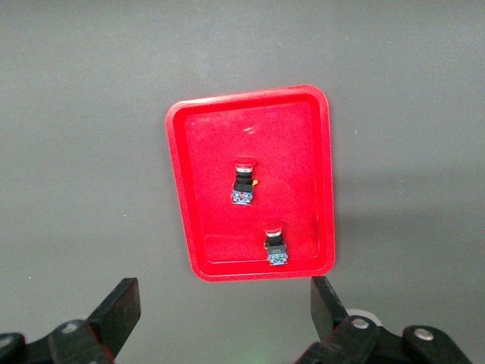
- the red tray seen at [276, 129] width (cm): 26.5
- the red tray seen at [276, 129] depth (cm): 49.8
